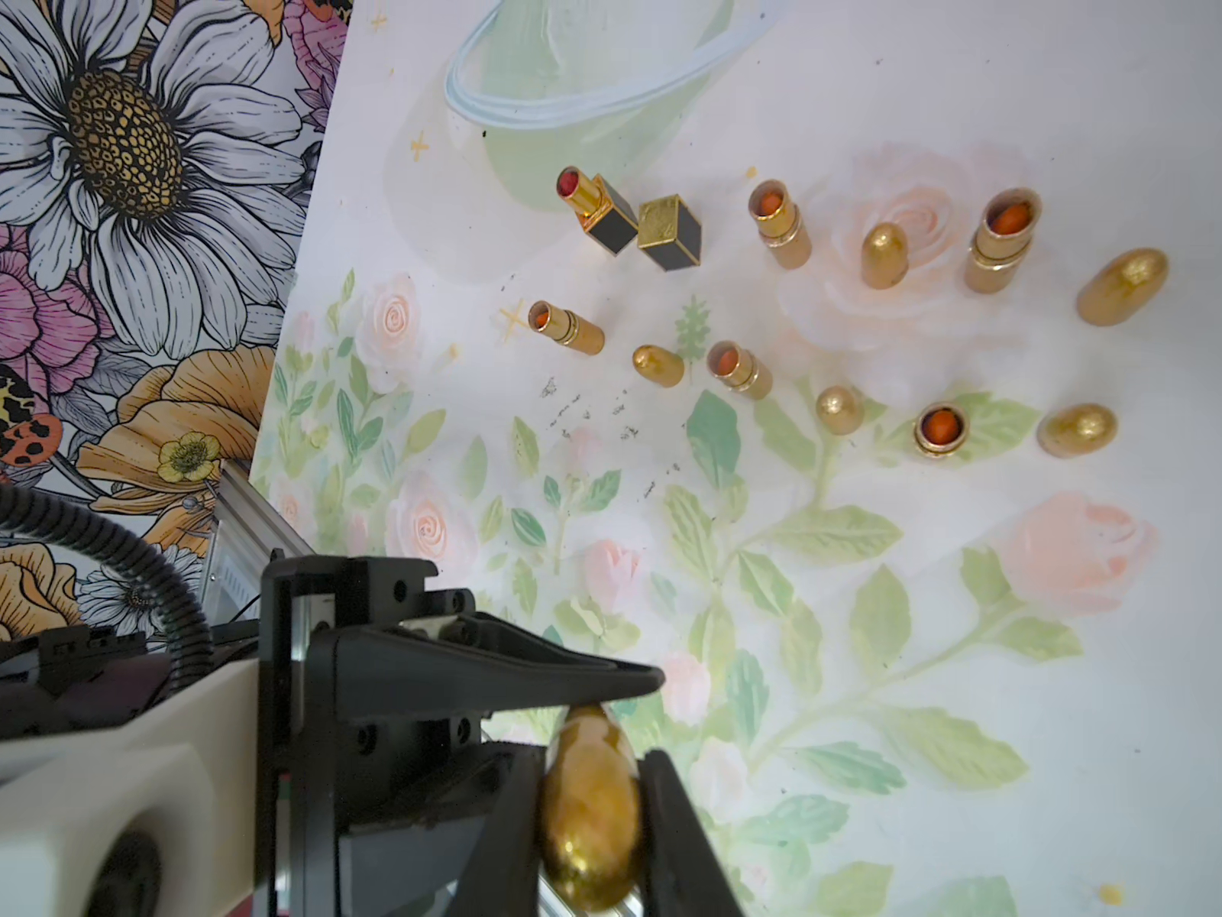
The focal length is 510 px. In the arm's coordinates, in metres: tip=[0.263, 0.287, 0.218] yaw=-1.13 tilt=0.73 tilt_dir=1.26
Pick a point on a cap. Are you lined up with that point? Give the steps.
Cap: at (588, 817)
Where the gripper would land if lowered vertically: (593, 772)
Offset right in the picture ≈ 0.006 m
Offset up in the picture ≈ 0.001 m
Picture right, in the arm's axes = (cos(yaw), sin(yaw)) = (cos(-1.13), sin(-1.13)) = (0.427, -0.904)
Picture up, in the arm's axes = (-sin(yaw), cos(yaw)) = (0.904, 0.427)
Move = offset right * picture right + offset up * picture up = 0.006 * (0.427, -0.904) + 0.001 * (0.904, 0.427) = (0.003, -0.005) m
Target = tip + move = (0.263, 0.287) + (0.003, -0.005) = (0.266, 0.282) m
Length of the move = sqrt(0.003^2 + (-0.005)^2) = 0.006 m
Lined up (within 0.02 m)? 0.006 < 0.02, so yes
